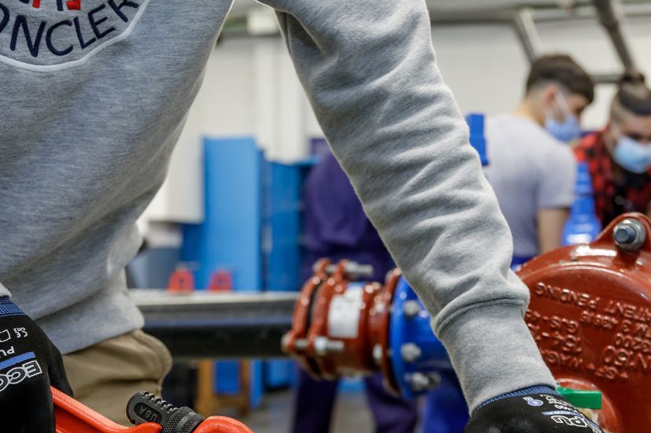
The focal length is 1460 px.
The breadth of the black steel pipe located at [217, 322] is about 13 cm.
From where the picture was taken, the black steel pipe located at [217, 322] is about 296 cm away.
